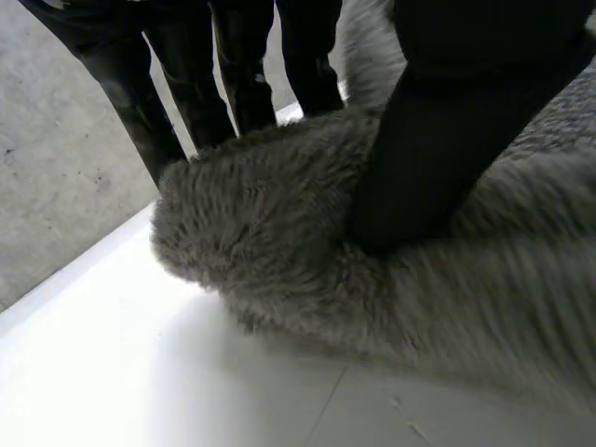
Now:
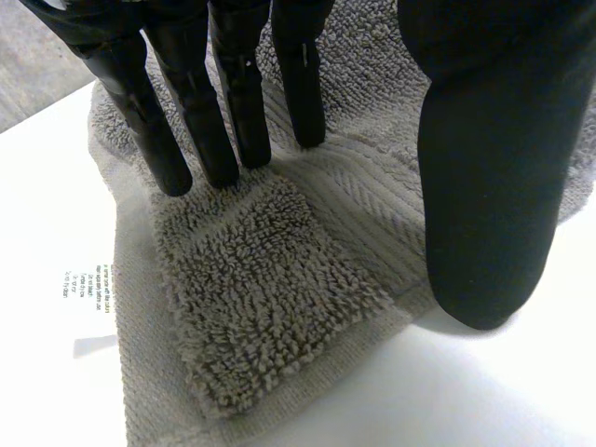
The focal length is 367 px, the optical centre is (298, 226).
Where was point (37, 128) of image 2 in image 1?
[10, 328]
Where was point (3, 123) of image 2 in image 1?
out of view
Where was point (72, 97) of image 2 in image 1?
[61, 273]
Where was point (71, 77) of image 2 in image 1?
[62, 249]
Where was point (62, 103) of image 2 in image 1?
[49, 284]
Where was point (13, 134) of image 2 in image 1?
out of view
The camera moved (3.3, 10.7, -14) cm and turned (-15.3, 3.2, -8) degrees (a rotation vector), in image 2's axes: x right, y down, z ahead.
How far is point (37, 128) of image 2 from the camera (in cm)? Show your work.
In image 1: (10, 328)
Lens distortion: small
Without the rotation = (10, 328) rotated by (15.3, -3.2, 8) degrees = (-22, 187)
Shift in x = -22 - 37 = -59 px
Pixels from centre = -22 - 298 = -320 px
Depth = (focal length × move right - pixels from centre × move ahead) / shift = (367 × 3.3 - (-320) × (-14)) / (-59) = (1211.1 - 4480) / (-59) = -3268.9 / (-59) = 55.4 cm
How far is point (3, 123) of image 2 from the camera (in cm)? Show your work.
In image 1: out of view, so can't triangulate
Depth by eye ≈ 57.5 cm
